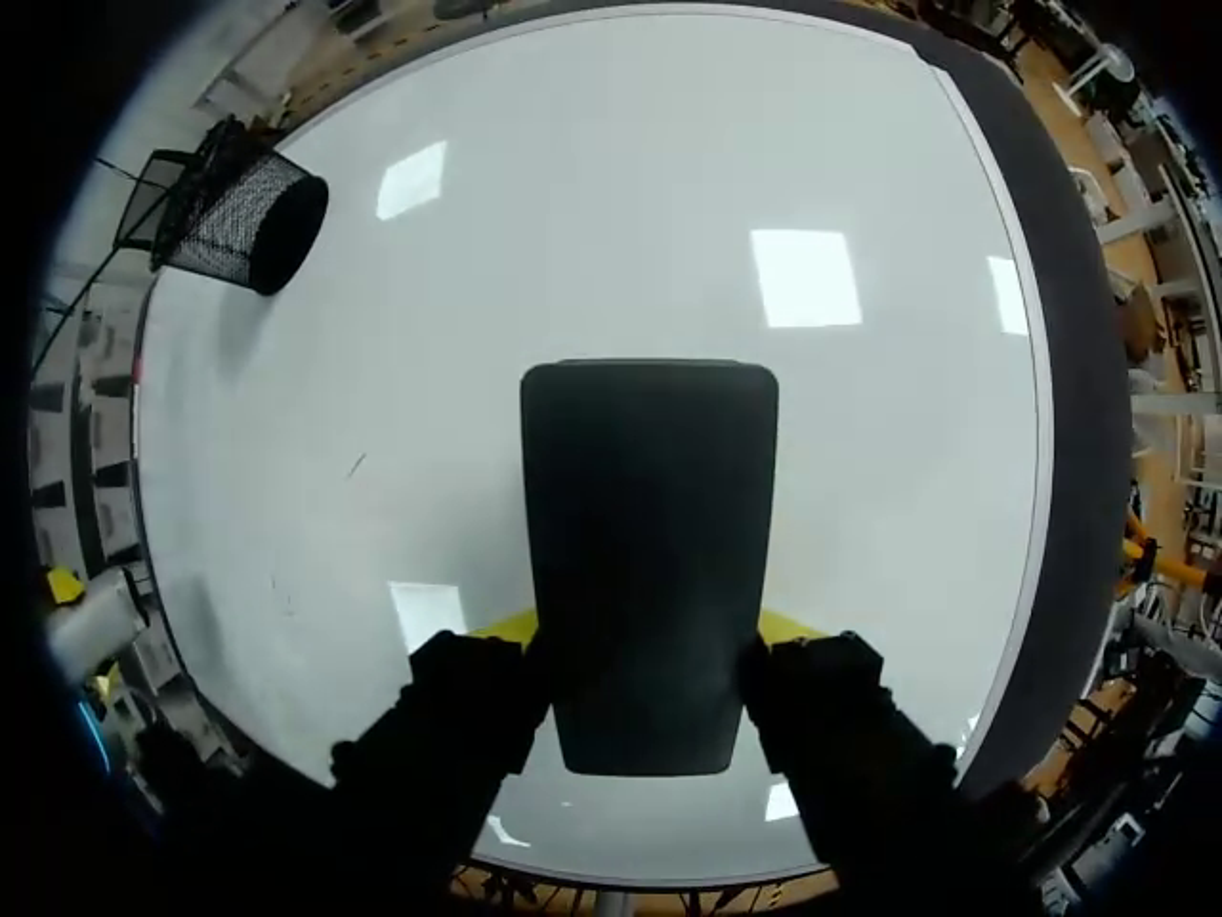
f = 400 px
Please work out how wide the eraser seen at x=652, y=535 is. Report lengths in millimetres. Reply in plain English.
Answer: The eraser seen at x=652, y=535 is approximately 49 mm in width.
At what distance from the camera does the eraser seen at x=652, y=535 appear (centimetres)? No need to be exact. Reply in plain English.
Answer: The estimated depth of the eraser seen at x=652, y=535 from the camera is 8 cm.
